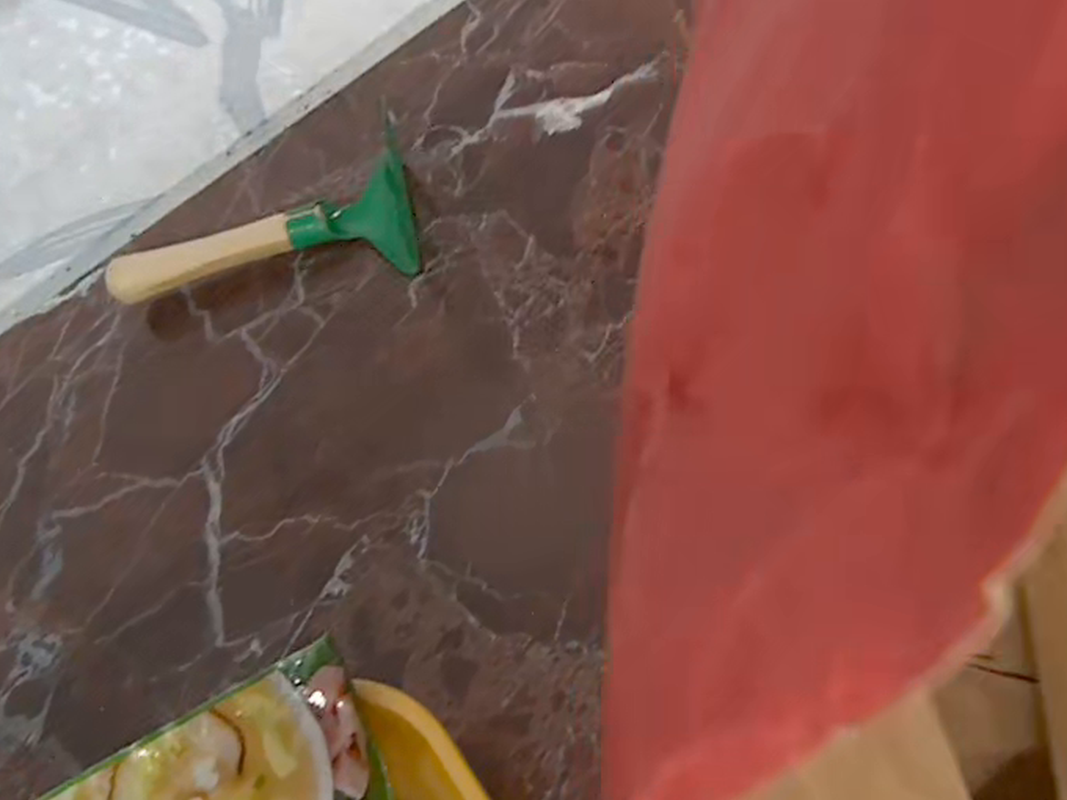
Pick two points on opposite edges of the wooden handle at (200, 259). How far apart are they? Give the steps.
Real size ≈ 8.9 cm
Edge pixels: (103, 285), (289, 237)
Apparent size = √((289 − 103)² + (285 − 237)²) = 192 px
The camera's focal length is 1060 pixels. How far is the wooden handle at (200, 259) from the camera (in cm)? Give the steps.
Distance from the camera = focal length × real size ÷ apparent size = 1060 × 8.9 ÷ 192 = 49.1 cm
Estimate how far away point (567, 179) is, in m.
0.510
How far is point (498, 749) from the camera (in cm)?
39.4
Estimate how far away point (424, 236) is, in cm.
51.1
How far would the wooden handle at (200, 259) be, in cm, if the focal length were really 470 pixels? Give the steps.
Distance from the camera = focal length × real size ÷ apparent size = 470 × 8.9 ÷ 192 = 21.8 cm
